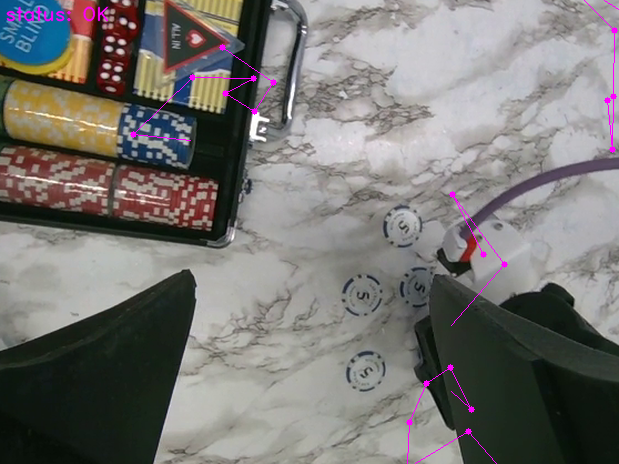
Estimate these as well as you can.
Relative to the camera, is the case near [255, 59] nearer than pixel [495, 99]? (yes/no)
yes
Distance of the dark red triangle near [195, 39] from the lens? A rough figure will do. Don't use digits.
thirty-two centimetres
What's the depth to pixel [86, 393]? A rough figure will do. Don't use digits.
nine centimetres
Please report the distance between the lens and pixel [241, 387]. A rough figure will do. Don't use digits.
thirty-nine centimetres
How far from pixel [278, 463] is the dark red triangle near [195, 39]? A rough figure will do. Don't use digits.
thirty-seven centimetres
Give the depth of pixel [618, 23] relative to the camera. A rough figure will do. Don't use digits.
forty-five centimetres
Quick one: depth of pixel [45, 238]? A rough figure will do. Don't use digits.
thirty-four centimetres
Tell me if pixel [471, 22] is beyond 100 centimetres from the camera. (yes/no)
no
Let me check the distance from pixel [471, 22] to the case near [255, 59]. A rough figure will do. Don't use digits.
twenty-two centimetres
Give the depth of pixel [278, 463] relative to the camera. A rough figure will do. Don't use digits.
forty-one centimetres
